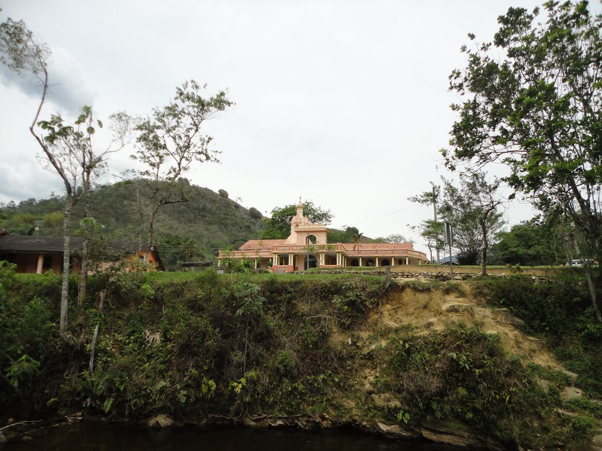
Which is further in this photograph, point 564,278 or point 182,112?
point 182,112

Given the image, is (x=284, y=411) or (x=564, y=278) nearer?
(x=284, y=411)

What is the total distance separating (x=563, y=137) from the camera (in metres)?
10.1

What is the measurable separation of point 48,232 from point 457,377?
45039 mm

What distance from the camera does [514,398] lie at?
7.84 m

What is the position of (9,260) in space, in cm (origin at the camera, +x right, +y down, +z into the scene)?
(-1955, 237, 2111)

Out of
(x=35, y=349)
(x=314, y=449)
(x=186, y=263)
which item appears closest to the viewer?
(x=314, y=449)

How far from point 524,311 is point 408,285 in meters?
3.66

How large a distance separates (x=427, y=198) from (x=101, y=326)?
24667 millimetres

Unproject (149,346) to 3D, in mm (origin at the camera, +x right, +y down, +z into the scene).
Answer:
(-4969, 3956, 10305)

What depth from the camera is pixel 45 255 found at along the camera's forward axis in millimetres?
21797

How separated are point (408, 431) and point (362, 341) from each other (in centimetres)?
270

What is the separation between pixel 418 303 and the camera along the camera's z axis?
1112 cm

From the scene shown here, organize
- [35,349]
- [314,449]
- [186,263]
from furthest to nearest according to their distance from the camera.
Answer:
[186,263], [35,349], [314,449]

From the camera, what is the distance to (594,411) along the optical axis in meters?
7.52

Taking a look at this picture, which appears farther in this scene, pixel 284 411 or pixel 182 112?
pixel 182 112

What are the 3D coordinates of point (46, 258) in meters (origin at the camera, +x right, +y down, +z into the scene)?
(-17.69, 2.30, 21.89)

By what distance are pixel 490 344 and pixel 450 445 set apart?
9.22 feet

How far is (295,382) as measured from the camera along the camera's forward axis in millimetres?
9492

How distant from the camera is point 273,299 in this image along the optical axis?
11.7 metres

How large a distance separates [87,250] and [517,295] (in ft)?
49.3

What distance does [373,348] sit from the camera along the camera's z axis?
395 inches

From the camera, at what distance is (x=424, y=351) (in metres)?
9.26
